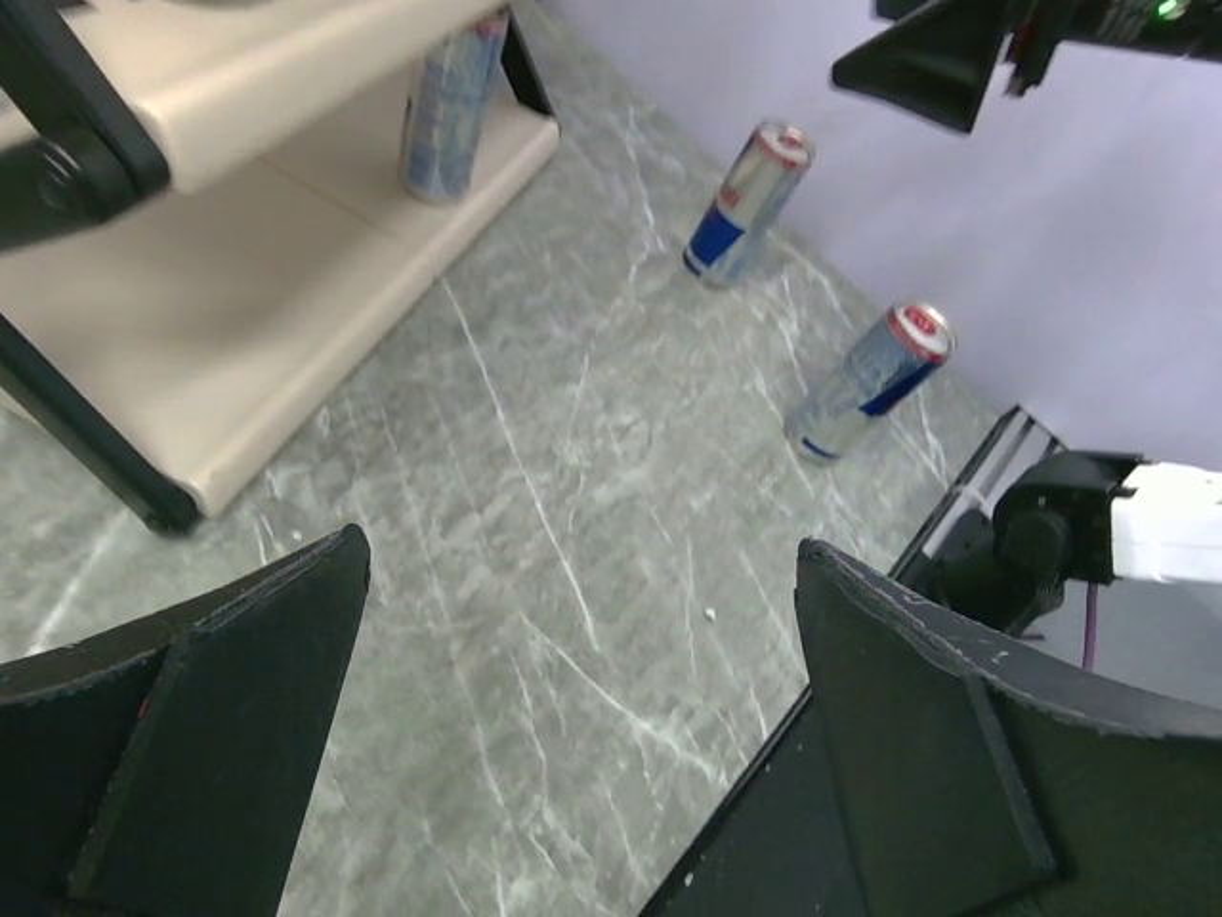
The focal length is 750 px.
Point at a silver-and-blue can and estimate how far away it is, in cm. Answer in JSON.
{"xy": [447, 106], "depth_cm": 48.3}
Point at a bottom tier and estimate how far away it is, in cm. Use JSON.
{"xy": [205, 316], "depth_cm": 41.6}
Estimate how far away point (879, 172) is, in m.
0.72
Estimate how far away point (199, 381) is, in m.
0.39
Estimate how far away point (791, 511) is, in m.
0.54
